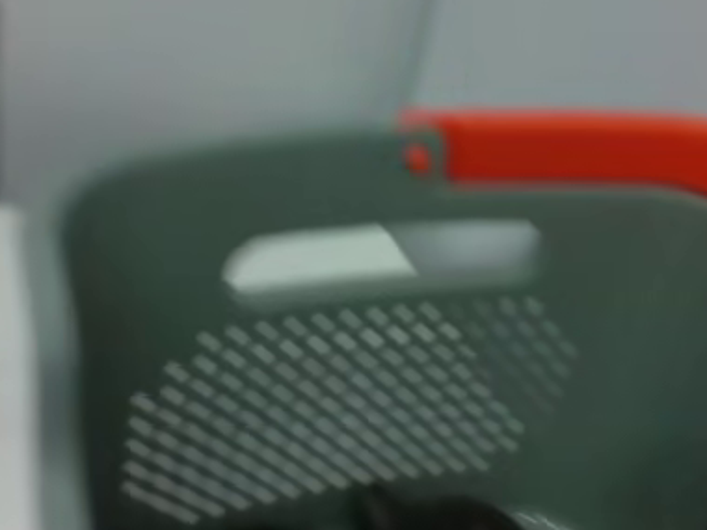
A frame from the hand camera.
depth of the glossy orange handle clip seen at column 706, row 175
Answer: Approximately 38.2cm
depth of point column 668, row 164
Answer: Approximately 38.0cm
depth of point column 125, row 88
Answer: Approximately 64.5cm
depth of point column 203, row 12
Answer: Approximately 62.8cm
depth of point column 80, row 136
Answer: Approximately 65.8cm
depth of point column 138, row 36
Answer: Approximately 62.8cm
